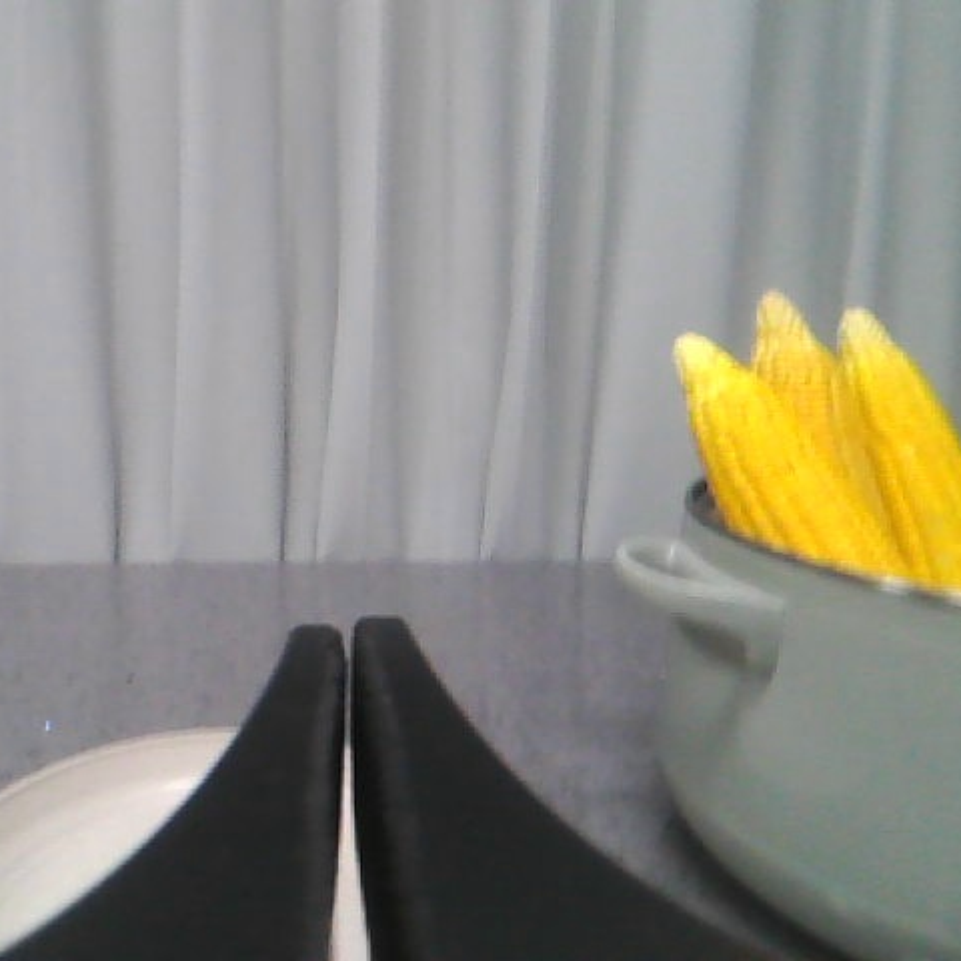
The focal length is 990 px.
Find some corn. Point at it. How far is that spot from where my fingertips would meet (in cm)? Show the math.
Where the fingertips would meet: at (347, 685), depth ≈ 12.0 cm
Corn: at (941, 521), depth ≈ 41.9 cm
Ahead = object depth - fingertip depth = 41.9 - 12.0 = 29.9 cm
Right of the fingertips ≈ 24.9 cm
Down from the fingertips ≈ 0.5 cm
Total distance = √(ahead² + right² + down²) = √(29.9² + 24.9² + 0.5²) = 38.9 cm
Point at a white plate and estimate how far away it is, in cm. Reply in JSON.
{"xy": [43, 839], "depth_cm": 36.6}
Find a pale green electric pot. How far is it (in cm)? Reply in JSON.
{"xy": [835, 701], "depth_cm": 31.1}
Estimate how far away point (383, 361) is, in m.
0.753
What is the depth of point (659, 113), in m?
0.738
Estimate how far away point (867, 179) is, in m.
0.752
